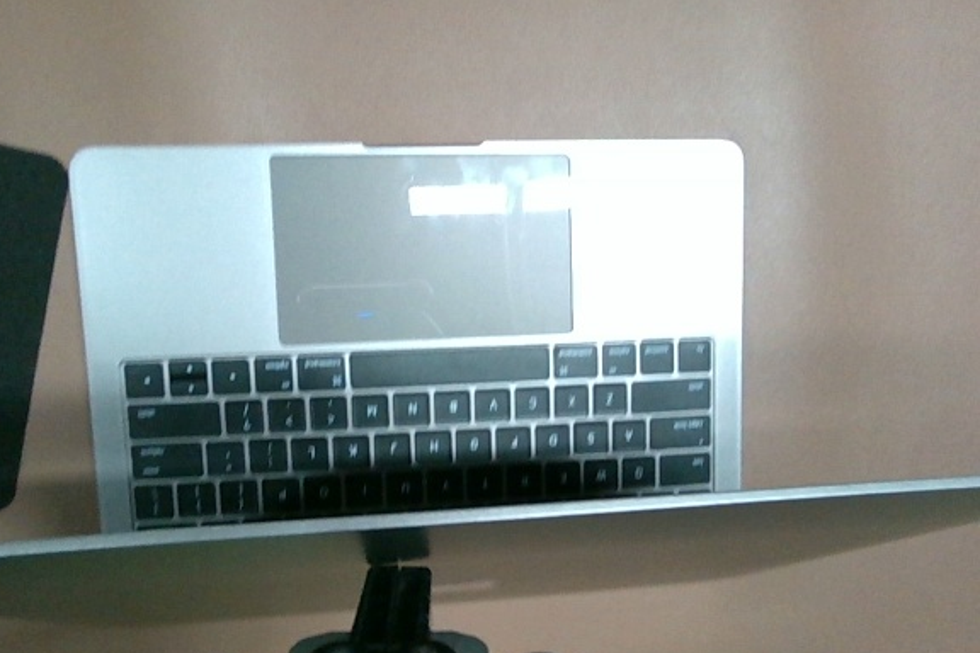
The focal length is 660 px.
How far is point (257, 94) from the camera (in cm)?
29.1
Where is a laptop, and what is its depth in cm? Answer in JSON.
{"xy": [339, 332], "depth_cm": 29.8}
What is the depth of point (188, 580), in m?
0.24
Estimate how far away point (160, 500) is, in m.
0.30
